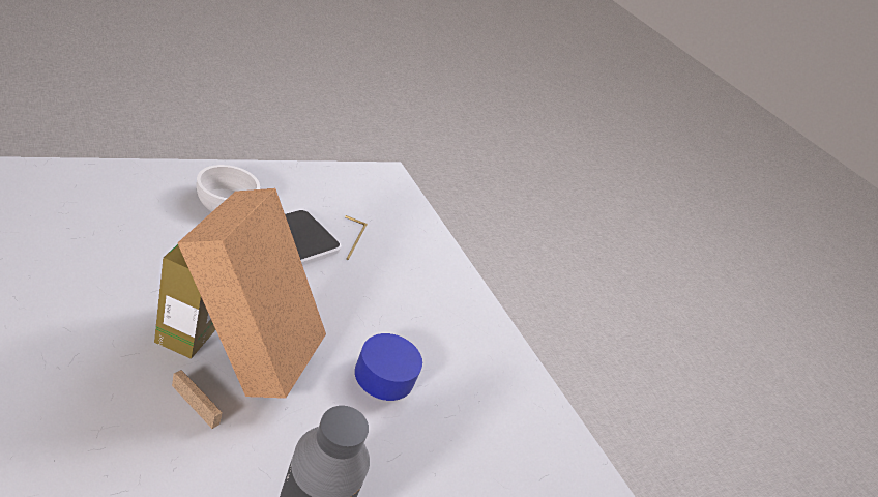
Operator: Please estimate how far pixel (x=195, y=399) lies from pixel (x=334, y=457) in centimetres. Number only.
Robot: 15.6
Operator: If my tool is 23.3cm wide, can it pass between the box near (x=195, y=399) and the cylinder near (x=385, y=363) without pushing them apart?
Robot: No
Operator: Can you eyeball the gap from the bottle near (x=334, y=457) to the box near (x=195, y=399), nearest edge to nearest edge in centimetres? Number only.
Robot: 7.6
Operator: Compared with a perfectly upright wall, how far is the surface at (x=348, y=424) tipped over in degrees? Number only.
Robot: 90
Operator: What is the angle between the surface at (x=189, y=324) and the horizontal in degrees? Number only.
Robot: 90
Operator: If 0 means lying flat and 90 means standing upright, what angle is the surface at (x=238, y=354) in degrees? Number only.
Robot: 90
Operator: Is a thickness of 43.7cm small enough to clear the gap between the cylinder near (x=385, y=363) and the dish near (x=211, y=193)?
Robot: No
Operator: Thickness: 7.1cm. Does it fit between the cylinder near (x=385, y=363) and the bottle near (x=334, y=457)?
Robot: Yes
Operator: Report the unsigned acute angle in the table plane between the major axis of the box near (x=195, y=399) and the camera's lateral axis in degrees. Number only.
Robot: 39
